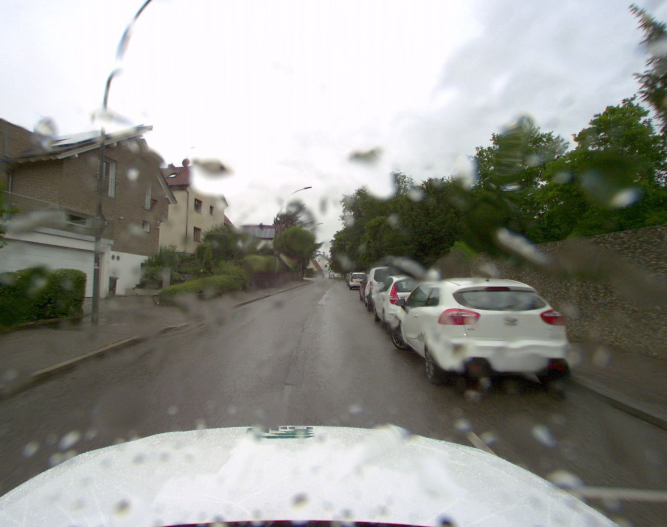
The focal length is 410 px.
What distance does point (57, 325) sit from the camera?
34.8 ft

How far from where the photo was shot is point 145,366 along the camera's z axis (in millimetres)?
6456

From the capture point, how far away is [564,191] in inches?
929

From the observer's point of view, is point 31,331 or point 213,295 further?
point 213,295

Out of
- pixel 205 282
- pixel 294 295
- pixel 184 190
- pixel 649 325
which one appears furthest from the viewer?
pixel 184 190

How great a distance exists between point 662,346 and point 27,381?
985cm

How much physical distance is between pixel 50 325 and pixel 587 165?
24.8 metres

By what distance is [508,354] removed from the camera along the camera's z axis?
218 inches

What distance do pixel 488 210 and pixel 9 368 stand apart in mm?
36061

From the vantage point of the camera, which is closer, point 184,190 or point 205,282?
point 205,282

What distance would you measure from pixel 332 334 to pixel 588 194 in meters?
22.8

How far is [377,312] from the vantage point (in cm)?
1287

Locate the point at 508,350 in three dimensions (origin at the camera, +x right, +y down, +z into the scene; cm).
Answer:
(212, 108, 552)

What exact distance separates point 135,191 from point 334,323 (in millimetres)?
18543

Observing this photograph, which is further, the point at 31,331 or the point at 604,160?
the point at 604,160

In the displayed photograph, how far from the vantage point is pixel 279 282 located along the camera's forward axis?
45.9 metres

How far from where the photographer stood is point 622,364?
7.18 m

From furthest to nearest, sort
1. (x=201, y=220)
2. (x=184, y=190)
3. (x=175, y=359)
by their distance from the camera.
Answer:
(x=201, y=220) > (x=184, y=190) > (x=175, y=359)

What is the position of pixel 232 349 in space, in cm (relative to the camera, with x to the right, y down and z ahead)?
(-211, 173, 814)

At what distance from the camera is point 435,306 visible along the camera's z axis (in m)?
6.14

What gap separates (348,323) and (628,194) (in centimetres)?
1623

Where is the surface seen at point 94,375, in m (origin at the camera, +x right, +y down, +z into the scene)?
(-3.75, 1.72, 5.91)

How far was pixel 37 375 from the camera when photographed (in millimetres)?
5265
